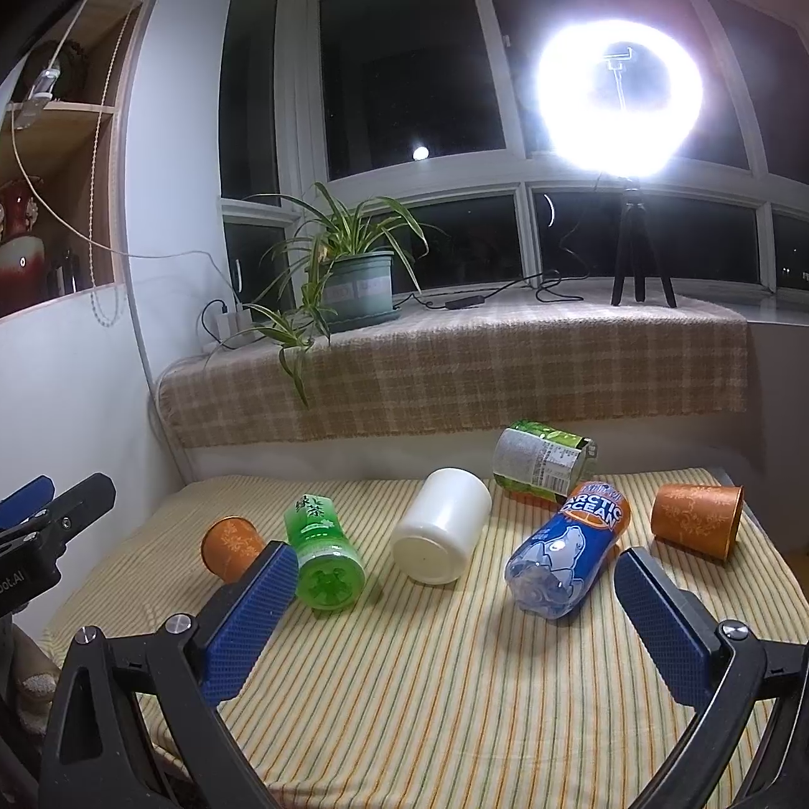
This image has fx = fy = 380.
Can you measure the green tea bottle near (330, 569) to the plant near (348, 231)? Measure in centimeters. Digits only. 52.0
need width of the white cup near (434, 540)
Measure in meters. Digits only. 0.068
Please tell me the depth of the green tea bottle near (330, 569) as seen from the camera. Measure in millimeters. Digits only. 296
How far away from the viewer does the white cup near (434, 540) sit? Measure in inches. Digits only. 12.1
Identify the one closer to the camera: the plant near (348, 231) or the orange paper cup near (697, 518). orange paper cup
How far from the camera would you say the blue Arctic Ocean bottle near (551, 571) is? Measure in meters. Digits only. 0.255
